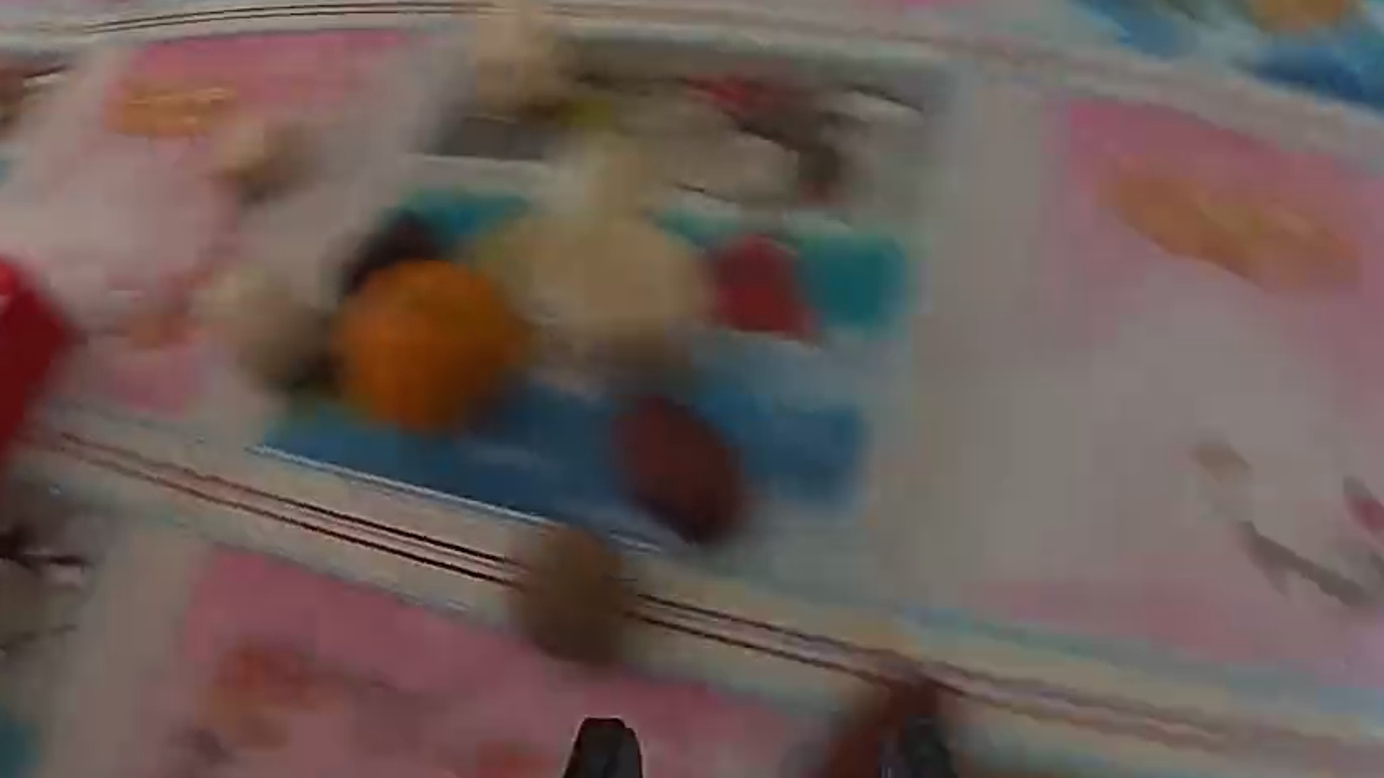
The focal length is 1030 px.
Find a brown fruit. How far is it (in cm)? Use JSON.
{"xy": [673, 463], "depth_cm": 17.2}
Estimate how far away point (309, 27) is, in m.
0.265
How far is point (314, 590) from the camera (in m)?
0.183
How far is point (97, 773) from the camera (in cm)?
16.8
